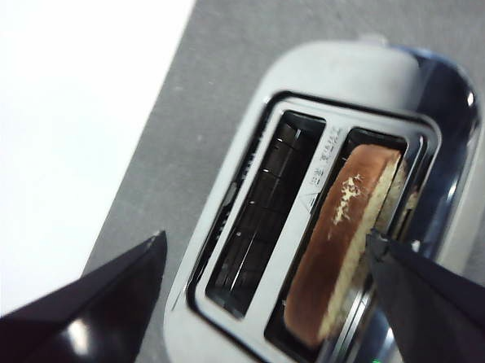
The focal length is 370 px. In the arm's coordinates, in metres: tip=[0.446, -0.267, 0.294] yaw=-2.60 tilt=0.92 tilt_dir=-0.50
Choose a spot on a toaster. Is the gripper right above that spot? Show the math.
Toaster: at (330, 98)
Going straight down, the gripper lands at: (317, 257)
Error right in the image ≈ -0.008 m, ignoring height (the point only appears right of the landing spot because of the viewpoint)
Error up in the image ≈ 0.113 m
Image right, in the arm's axes = (cos(yaw), sin(yaw)) = (cos(-2.60), sin(-2.60)) = (-0.857, -0.516)
Image up, in the arm's axes = (-sin(yaw), cos(yaw)) = (0.516, -0.857)
Move = error right * image right + error up * image up = -0.008 * (-0.857, -0.516) + 0.113 * (0.516, -0.857) = (0.065, -0.093) m
New position = tip + move = (0.446, -0.267) + (0.065, -0.093) = (0.511, -0.360) m
Distance to move = sqrt(0.065^2 + (-0.093)^2) = 0.113 m
Lined up (within 0.02 m)? 0.113 >= 0.02, so no
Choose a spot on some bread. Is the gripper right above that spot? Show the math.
Bread: at (354, 200)
Going straight down, the gripper lands at: (317, 257)
Error right in the image ≈ 0.020 m
Error up in the image ≈ 0.023 m
Image right, in the arm's axes = (cos(yaw), sin(yaw)) = (cos(-2.60), sin(-2.60)) = (-0.857, -0.516)
Image up, in the arm's axes = (-sin(yaw), cos(yaw)) = (0.516, -0.857)
Move = error right * image right + error up * image up = 0.020 * (-0.857, -0.516) + 0.023 * (0.516, -0.857) = (-0.005, -0.030) m
New position = tip + move = (0.446, -0.267) + (-0.005, -0.030) = (0.441, -0.297) m
Distance to move = sqrt((-0.005)^2 + (-0.030)^2) = 0.030 m
Lined up (within 0.02 m)? 0.030 >= 0.02, so no
